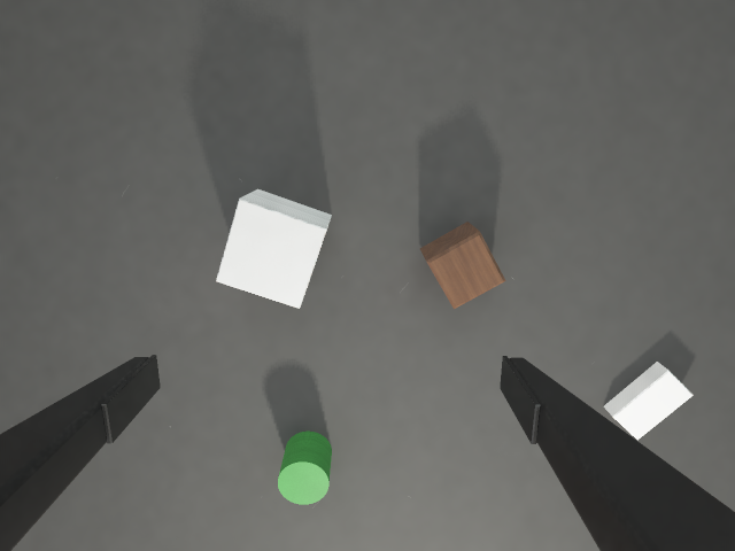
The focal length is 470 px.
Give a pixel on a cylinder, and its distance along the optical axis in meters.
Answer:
(306, 468), 0.267 meters

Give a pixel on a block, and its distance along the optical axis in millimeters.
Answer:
(272, 247), 217 millimeters

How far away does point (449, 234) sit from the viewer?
0.826 feet

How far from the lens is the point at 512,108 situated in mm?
241

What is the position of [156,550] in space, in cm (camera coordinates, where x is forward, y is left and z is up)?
(31.8, 14.2, -18.5)

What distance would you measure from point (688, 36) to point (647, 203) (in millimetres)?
83

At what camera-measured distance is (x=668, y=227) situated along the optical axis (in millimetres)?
260

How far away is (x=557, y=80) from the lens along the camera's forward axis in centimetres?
23.8

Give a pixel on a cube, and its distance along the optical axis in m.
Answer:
[463, 264], 0.233 m

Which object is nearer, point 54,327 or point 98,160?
point 98,160

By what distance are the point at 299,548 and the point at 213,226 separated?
22.3 cm

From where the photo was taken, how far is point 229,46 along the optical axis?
231mm

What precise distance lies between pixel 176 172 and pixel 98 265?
2.76 inches

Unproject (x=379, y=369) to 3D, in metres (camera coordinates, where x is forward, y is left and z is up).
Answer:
(0.282, -0.007, -0.056)

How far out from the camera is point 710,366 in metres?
0.284

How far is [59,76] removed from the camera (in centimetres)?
23.4

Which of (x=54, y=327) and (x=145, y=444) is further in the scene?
(x=145, y=444)

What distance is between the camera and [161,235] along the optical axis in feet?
0.843

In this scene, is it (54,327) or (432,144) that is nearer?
(432,144)

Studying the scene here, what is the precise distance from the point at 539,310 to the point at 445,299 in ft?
0.182
